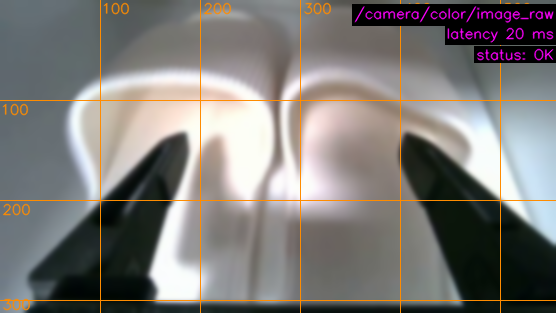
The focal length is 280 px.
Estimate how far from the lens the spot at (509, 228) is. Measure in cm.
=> 7.6 centimeters
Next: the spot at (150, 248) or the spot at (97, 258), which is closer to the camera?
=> the spot at (97, 258)
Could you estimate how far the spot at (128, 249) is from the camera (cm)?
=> 7.4 centimeters
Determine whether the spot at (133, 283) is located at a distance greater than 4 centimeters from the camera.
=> yep
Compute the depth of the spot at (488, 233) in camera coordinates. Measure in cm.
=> 7.5 centimeters
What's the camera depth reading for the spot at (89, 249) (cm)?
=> 6.8 centimeters
